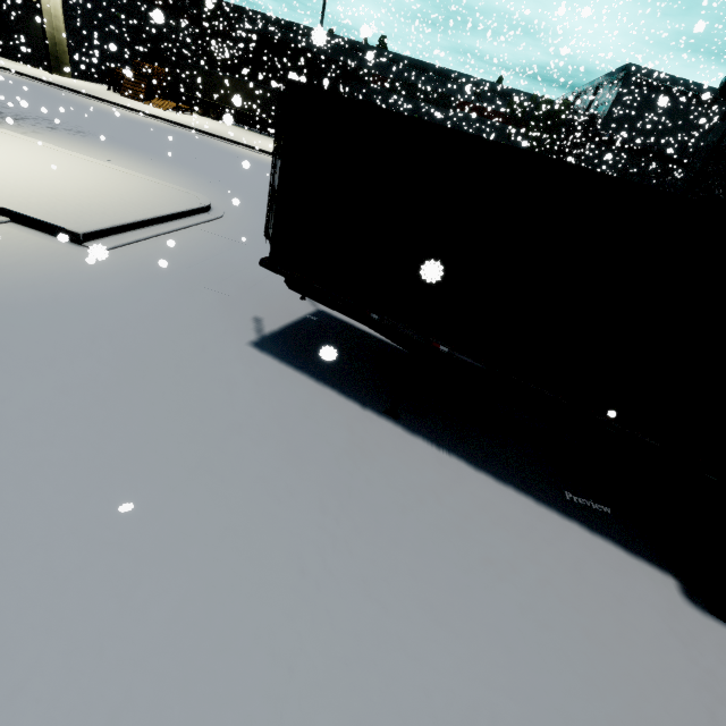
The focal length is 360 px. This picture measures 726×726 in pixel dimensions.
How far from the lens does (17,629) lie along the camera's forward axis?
2.51m

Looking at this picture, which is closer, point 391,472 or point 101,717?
point 101,717

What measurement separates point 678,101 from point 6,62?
211 ft

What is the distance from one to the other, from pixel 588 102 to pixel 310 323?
63119mm

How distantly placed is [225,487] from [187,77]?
4550 cm

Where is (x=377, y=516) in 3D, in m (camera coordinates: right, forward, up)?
(0.15, 3.95, -1.67)

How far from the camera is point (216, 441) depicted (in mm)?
4219

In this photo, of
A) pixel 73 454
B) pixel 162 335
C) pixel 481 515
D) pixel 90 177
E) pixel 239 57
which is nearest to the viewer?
pixel 73 454

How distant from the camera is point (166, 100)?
103 feet

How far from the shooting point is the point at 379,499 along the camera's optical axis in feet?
13.6

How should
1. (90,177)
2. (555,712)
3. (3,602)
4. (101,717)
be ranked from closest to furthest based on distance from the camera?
(101,717) < (3,602) < (555,712) < (90,177)

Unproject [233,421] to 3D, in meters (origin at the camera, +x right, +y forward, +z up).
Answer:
(-1.62, 4.53, -0.73)

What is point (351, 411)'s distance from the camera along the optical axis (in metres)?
5.27

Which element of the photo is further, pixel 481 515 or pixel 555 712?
pixel 481 515

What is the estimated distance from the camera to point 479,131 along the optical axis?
45062mm

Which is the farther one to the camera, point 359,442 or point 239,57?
point 239,57

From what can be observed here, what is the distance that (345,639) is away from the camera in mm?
2943

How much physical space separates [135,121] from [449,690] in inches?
1178

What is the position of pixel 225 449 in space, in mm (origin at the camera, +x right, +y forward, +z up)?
(-1577, 4152, -993)

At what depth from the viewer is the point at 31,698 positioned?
2.27 m

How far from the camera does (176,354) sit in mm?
5312

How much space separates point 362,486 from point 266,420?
150 centimetres

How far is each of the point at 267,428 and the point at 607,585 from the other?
14.0ft
